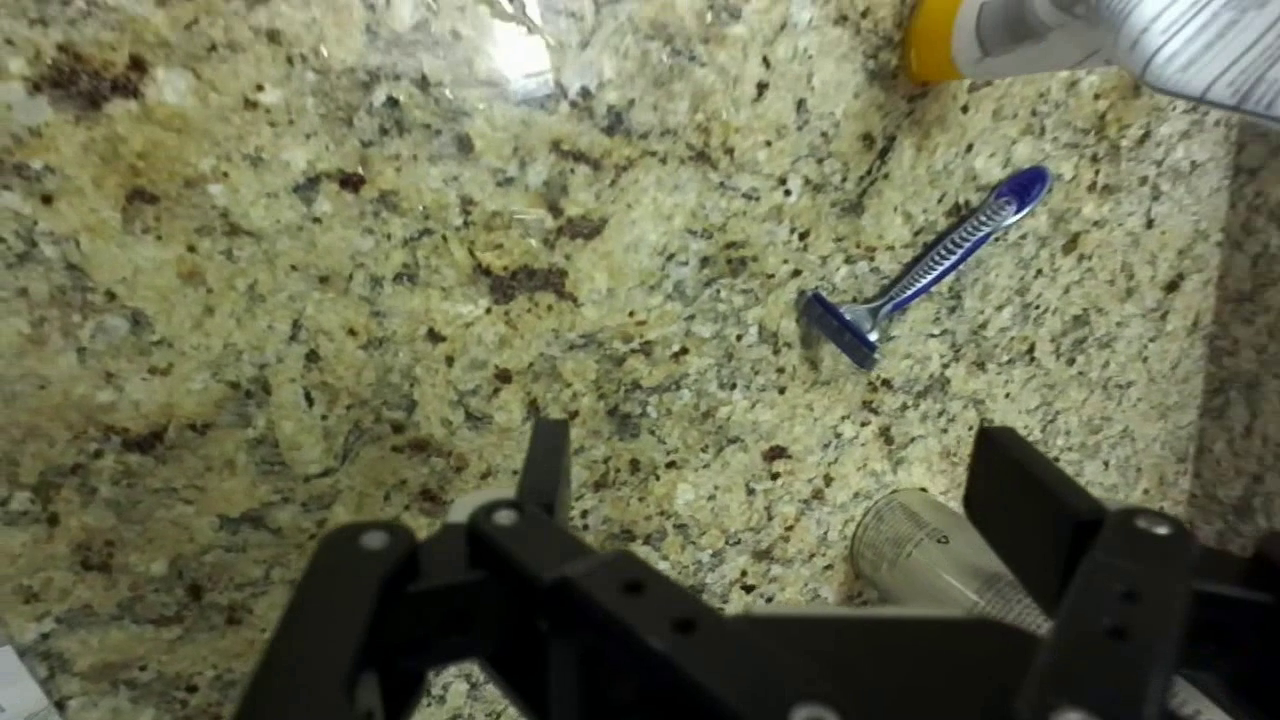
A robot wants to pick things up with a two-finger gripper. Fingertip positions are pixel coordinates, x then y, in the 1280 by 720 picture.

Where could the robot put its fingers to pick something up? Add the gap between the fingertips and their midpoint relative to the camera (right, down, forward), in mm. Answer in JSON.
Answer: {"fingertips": [[926, 220], [943, 291]], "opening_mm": 37, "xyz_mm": [132, -48, 327]}

